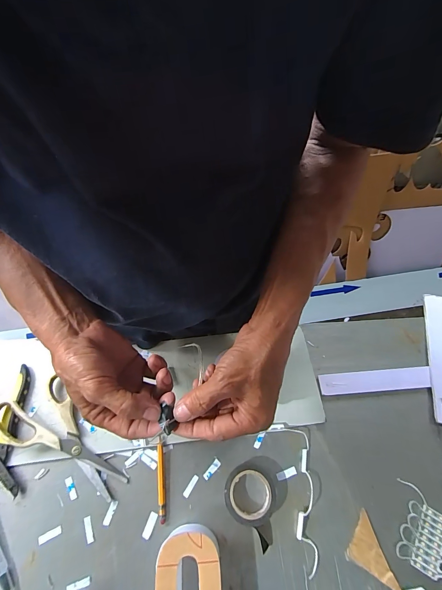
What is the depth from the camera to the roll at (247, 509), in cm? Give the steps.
Edges: (225, 484), (272, 542)
Actual size parallel to the image plane ~ 8.8 cm
Size in the image = sqrt((272 - 225)**2 + (542 - 484)**2) = 75 px
Focal length ~ 300 px
Depth = focal length * actual size / size in the image = 300 * 8.8 / 75 = 35.2 cm
